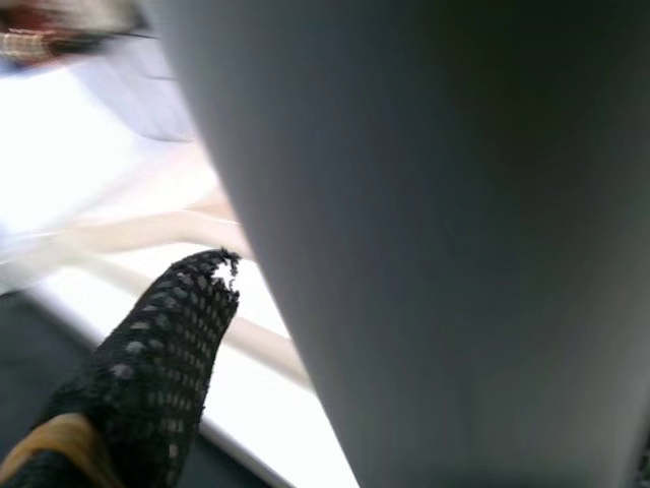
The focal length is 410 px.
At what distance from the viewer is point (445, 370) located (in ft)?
0.210

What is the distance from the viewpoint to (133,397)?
6.0cm

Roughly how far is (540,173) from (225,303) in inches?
2.56

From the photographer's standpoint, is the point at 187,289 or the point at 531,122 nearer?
the point at 531,122

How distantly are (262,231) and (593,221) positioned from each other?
0.043 m

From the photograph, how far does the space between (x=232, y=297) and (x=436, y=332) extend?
48 millimetres

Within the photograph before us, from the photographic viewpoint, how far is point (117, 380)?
0.198ft

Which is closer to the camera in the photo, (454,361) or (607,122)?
(607,122)

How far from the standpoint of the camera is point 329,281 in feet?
0.198

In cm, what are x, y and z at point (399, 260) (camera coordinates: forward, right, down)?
(5.5, 1.0, 0.3)

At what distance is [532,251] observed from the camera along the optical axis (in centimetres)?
5.1

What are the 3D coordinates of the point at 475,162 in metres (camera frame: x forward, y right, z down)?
(0.046, 0.017, -0.009)

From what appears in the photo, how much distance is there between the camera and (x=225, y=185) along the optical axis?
2.40 inches

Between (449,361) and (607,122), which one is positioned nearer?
(607,122)

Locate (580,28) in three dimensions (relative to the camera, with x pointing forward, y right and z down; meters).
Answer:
(0.037, 0.023, -0.019)

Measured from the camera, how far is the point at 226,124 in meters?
0.052

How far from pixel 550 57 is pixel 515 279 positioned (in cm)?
2.7

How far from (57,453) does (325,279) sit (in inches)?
1.73

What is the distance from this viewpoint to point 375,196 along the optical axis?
5.1 cm

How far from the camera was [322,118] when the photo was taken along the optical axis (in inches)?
1.85
